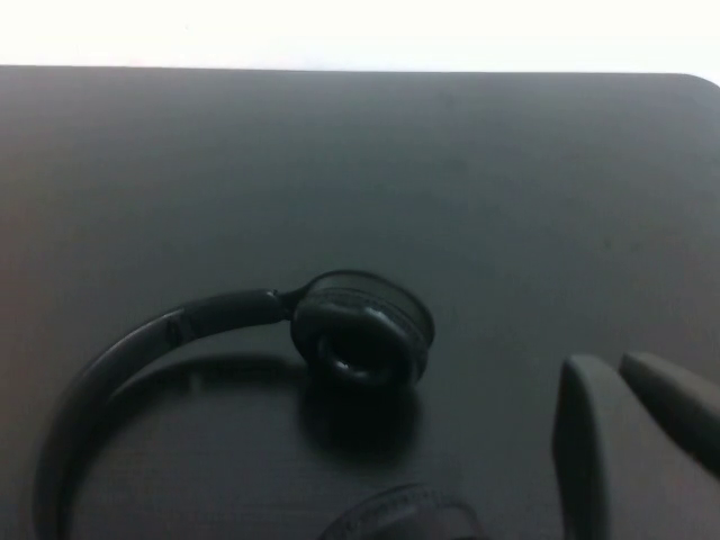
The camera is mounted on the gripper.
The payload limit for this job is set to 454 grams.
> Could you check if the spot at pixel x=456, y=72 is closer to the camera than 30 cm?
No.
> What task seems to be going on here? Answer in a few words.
Reaching to pick up headphones
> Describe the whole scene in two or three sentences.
A pair of black headphones lies on a dark, smooth surface, with part of it cut off by the bottom edge of the photo. Dark gripper fingers reach in from the lower right. Beyond the far edge of the surface, the background is bright white.
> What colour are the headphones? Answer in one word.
Black
> From this vantage point, how far off is the curved headband at x=124, y=360 in centimetres?
About 33.8 cm.
> What is the true 3D distance from the spot at pixel x=106, y=177 to the curved headband at x=124, y=360 in centimetres?
About 19.0 cm.
> Quick check: how far is the spot at pixel x=456, y=72 from the spot at pixel x=135, y=111 in centimetres?
About 27.6 cm.
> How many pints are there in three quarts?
There are six pints in three quarts.
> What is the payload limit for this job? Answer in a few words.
454 grams
